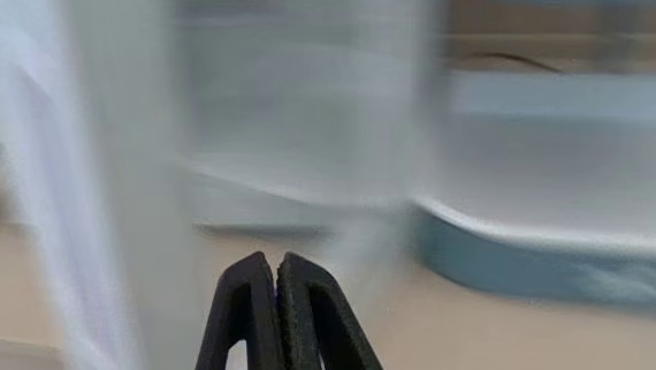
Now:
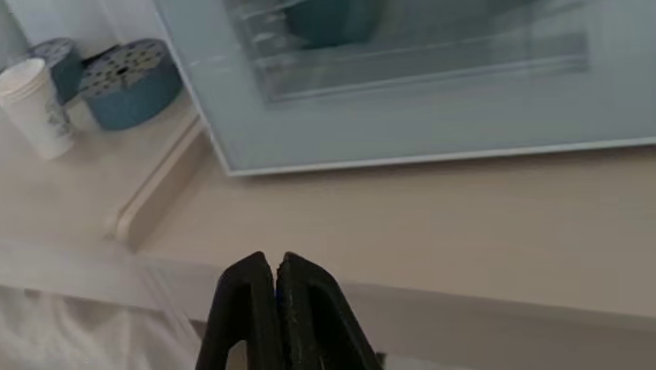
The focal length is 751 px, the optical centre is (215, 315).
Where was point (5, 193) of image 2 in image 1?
out of view
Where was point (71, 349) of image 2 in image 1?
out of view
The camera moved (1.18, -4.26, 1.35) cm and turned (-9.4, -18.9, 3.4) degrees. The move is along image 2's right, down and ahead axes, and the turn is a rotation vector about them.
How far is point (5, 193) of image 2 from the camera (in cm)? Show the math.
Same point in image 1: out of view, so can't triangulate
Depth ≈ 90.3 cm
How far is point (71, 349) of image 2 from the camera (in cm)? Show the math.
Same point in image 1: out of view, so can't triangulate
Depth ≈ 124.0 cm
